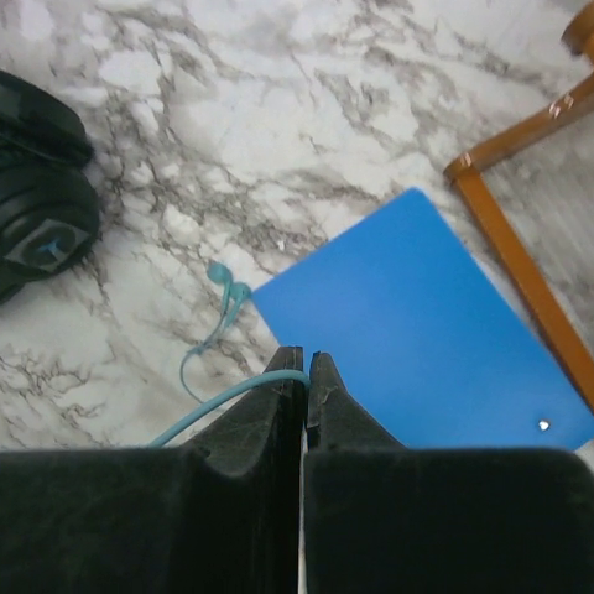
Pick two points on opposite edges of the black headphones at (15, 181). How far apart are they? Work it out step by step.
Physical size ~ 15.2 cm
Endpoints: (15, 77), (15, 292)
Size in the image = 292 - 77 = 215 px
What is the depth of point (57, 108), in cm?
33.9
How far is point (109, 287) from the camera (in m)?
0.390
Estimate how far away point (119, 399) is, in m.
0.378
